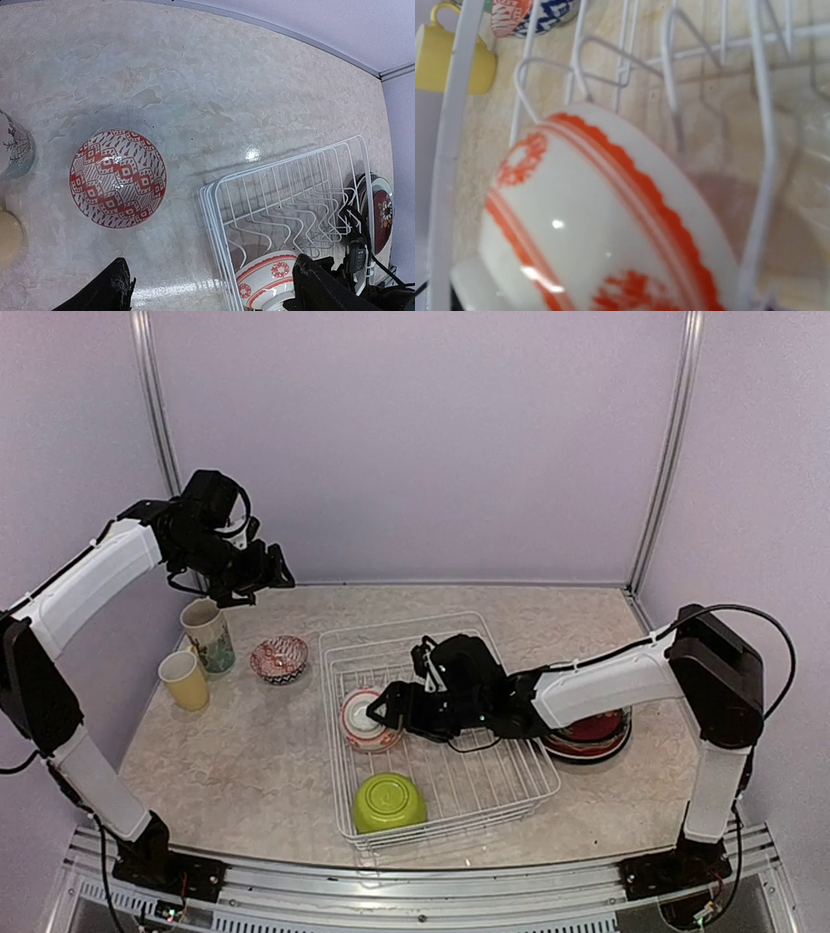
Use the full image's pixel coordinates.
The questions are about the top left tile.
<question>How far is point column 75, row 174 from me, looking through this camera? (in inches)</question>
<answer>Depth: 9.2in.</answer>
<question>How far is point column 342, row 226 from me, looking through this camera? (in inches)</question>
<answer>Depth: 17.9in.</answer>
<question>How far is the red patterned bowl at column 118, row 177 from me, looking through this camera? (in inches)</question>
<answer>Depth: 10.0in.</answer>
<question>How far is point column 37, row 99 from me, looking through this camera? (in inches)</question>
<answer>Depth: 10.4in.</answer>
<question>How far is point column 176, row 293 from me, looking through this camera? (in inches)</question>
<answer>Depth: 12.3in.</answer>
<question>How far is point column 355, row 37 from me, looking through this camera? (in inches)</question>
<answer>Depth: 18.7in.</answer>
